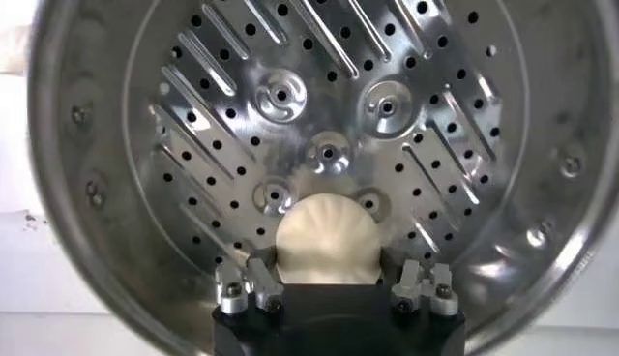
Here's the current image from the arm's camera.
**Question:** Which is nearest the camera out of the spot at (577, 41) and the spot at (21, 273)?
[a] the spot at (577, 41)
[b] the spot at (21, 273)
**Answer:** a

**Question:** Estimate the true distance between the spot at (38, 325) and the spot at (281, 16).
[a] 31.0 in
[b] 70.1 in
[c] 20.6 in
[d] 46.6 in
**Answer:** c

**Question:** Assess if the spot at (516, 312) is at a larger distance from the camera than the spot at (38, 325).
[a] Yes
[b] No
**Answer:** b

